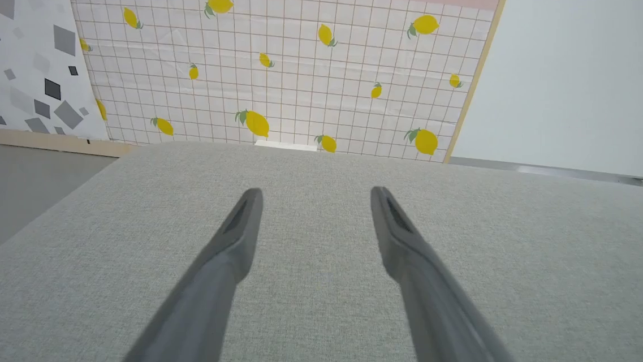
(1) the depth at the point at (x=77, y=99)? In millimetres, please.
Solution: 884 mm
(2) Please tell me the depth of the point at (x=509, y=91) as seen from the camera. In millimetres, please.
Solution: 1038 mm
(3) Camera distance of the point at (x=568, y=163)? In millimetres, please.
Solution: 1187 mm
(4) In terms of depth, which comes first from the camera: the point at (x=109, y=345) or the point at (x=595, y=195)?
Solution: The point at (x=109, y=345)
(5) Not the pixel distance, the real one: how far is the point at (x=595, y=195) from the point at (x=568, y=163)? In millimetres, please.
Solution: 996 mm
